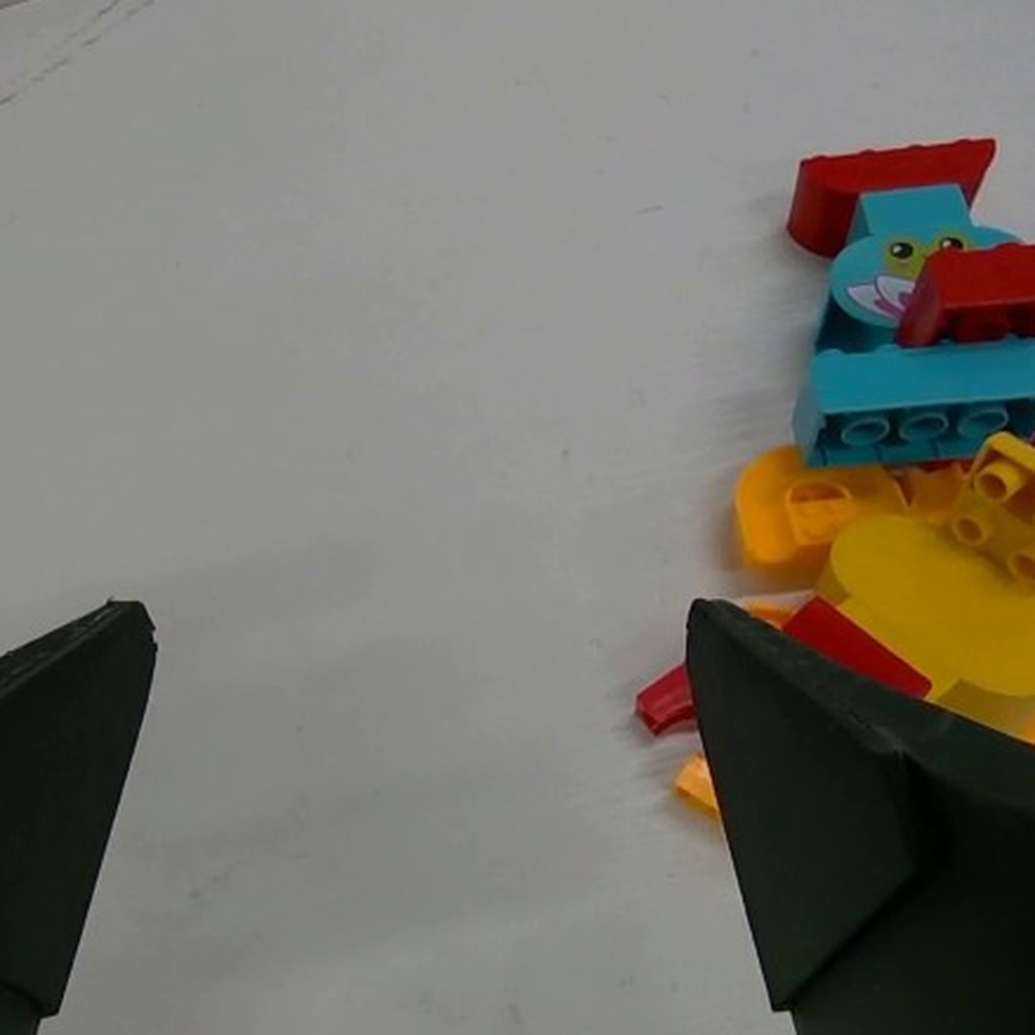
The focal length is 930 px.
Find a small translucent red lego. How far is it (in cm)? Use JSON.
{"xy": [993, 293], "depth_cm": 24.2}
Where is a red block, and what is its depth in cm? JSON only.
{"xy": [821, 625], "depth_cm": 21.1}
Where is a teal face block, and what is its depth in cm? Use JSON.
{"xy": [894, 406], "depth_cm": 24.9}
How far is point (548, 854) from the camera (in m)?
0.254
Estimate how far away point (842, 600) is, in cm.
23.7
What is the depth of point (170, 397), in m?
0.354
